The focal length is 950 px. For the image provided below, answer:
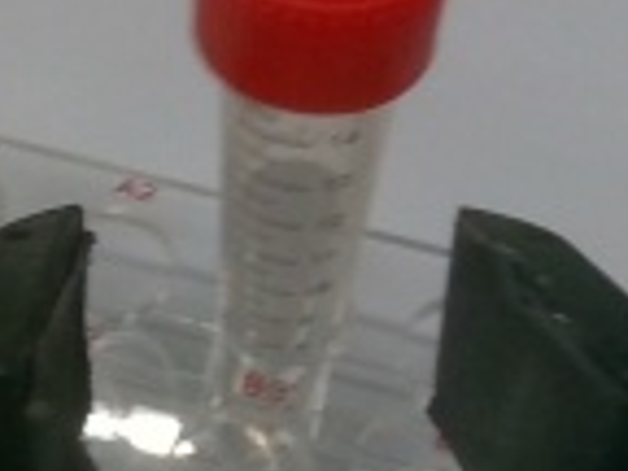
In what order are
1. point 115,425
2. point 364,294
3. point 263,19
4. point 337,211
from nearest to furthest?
point 263,19 → point 337,211 → point 115,425 → point 364,294

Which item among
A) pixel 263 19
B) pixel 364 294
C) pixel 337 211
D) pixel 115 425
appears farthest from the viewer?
pixel 364 294

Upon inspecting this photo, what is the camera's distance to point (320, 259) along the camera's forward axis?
0.102m

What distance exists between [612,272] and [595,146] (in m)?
0.036

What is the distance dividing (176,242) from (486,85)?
0.300 ft

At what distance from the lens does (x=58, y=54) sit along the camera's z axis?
237mm

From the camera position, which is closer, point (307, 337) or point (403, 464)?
point (307, 337)

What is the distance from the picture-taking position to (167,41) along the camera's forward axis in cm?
24.4

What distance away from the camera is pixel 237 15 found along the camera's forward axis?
75 millimetres

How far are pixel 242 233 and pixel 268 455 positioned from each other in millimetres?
80

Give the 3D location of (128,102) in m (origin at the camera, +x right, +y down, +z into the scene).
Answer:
(-0.046, -0.033, 0.231)

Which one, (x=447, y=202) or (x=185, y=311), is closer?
(x=185, y=311)

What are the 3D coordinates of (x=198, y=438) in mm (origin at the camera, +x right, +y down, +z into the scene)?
(-23, 39, 181)

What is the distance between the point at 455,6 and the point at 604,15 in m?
0.040

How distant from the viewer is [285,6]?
7.2 cm

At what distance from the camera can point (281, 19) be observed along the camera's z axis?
73 mm

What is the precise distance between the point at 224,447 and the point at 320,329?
74mm

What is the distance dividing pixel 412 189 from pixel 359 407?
58mm

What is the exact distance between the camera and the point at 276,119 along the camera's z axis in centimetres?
8.3

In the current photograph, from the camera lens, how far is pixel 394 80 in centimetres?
7.9

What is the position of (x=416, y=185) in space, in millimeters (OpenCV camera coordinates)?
(23, -12, 227)

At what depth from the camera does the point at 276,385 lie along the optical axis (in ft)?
0.390

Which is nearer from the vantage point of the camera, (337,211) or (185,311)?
(337,211)
